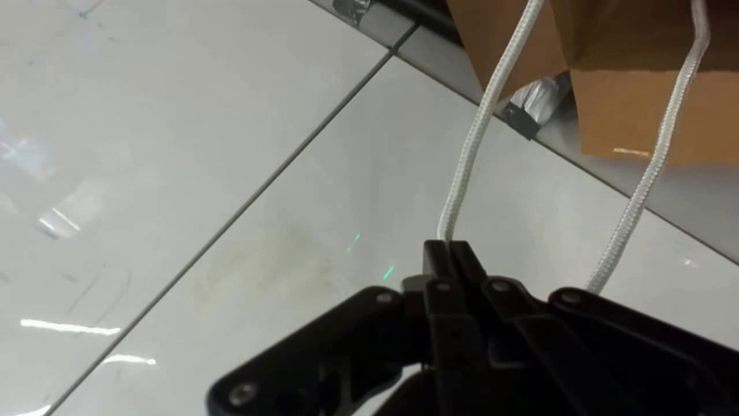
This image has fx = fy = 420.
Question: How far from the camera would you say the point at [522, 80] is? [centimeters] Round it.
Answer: Depth: 38 centimeters.

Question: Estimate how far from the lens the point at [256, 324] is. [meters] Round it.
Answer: 0.36 meters from the camera.

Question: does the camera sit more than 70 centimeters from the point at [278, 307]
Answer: No.

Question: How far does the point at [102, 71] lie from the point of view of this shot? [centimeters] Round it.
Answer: Maybe 46 centimeters.

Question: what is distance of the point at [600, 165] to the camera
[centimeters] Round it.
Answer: It's roughly 46 centimeters from the lens.

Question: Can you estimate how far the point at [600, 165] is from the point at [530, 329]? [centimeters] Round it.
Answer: Looks like 42 centimeters.

